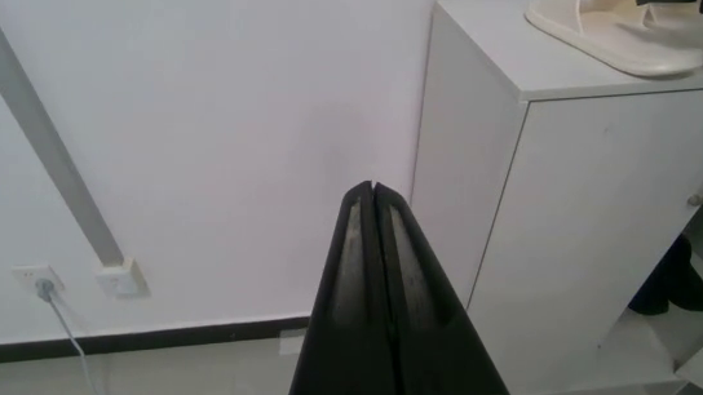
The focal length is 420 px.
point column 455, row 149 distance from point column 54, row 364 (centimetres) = 98.6
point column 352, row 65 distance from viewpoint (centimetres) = 58.7
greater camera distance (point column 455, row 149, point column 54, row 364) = point column 54, row 364
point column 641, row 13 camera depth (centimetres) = 42.7
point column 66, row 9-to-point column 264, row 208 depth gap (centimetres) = 22.6
